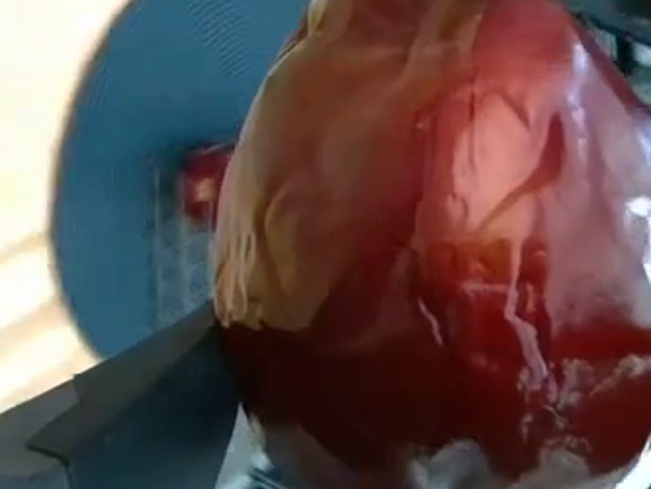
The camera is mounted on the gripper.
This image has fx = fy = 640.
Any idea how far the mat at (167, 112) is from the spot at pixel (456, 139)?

Close to 385 millimeters.

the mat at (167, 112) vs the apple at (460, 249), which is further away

The mat lies farther out.

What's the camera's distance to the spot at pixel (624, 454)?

The depth is 80 millimeters.

